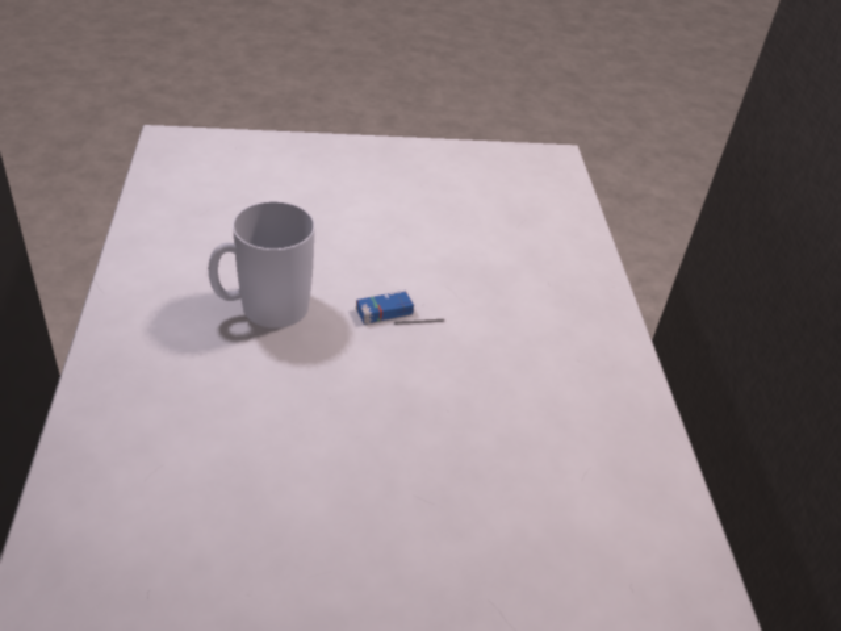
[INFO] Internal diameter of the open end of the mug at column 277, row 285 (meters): 0.077
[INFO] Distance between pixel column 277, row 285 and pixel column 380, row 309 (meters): 0.116
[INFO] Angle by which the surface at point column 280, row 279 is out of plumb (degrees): 2
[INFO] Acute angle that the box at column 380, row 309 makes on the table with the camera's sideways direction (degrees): 22
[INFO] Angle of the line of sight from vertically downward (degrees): 48
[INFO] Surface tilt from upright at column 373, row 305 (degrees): 88
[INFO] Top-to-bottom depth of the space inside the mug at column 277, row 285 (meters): 0.102
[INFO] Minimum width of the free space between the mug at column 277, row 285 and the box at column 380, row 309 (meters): 0.048
